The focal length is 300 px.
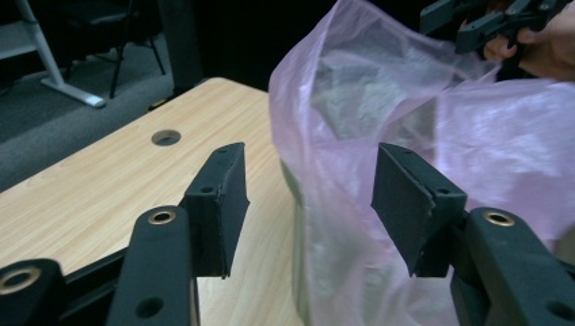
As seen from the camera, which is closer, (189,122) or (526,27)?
(526,27)

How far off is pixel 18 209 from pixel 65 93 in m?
1.762

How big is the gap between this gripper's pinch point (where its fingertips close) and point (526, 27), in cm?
30.6

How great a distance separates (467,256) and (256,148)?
460 millimetres

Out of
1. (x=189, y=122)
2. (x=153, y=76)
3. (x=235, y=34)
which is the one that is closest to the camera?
(x=189, y=122)

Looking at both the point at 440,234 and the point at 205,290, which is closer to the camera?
the point at 440,234

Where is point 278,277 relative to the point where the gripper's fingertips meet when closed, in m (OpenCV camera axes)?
(-0.020, 0.124, 0.225)

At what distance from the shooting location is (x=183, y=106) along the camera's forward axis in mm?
596

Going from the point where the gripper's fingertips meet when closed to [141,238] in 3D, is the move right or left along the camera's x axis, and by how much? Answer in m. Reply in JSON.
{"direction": "left", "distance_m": 0.041}

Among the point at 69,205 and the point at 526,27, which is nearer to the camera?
the point at 526,27

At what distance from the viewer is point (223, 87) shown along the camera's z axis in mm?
674

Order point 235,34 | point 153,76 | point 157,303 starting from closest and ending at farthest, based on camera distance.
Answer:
point 157,303 → point 235,34 → point 153,76

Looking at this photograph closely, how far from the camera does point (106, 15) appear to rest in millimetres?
1683

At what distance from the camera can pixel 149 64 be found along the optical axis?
7.200ft

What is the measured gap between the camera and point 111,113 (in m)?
1.680

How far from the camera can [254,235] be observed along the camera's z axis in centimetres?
37.9

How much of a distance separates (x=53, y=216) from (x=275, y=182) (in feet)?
0.969

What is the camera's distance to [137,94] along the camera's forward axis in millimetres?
1866

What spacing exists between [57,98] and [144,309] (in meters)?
2.206

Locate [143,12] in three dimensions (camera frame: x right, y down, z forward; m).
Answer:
(-0.953, -0.989, 1.924)

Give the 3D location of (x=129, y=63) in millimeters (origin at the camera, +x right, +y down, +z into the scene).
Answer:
(-1179, -746, 2180)

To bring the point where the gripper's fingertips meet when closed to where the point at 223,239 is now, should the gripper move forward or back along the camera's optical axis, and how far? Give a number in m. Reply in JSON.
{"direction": "back", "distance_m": 0.033}

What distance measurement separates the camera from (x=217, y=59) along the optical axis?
1.608 meters

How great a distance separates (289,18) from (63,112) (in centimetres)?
138.3

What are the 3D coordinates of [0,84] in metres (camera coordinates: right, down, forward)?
(-1.695, -0.463, 1.730)

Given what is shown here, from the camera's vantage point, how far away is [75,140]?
1471mm

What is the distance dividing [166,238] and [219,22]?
1.597 metres
